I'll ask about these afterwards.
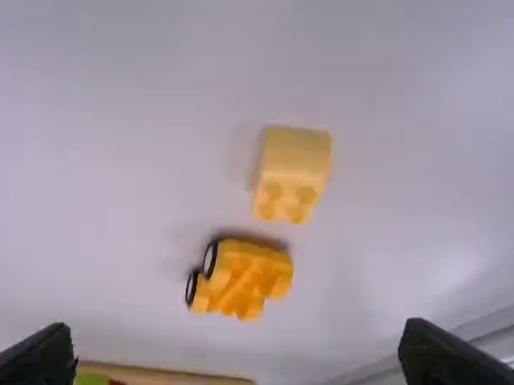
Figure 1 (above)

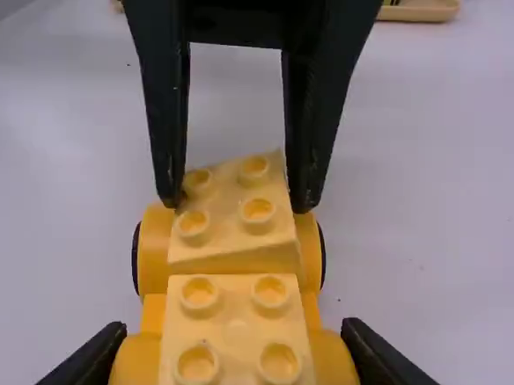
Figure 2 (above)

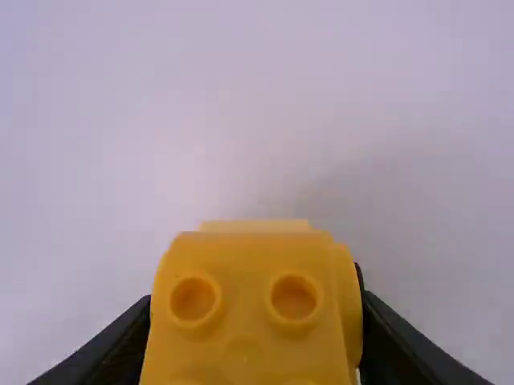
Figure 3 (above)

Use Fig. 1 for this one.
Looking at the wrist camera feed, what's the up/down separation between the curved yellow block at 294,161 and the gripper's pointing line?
0.9 inches up
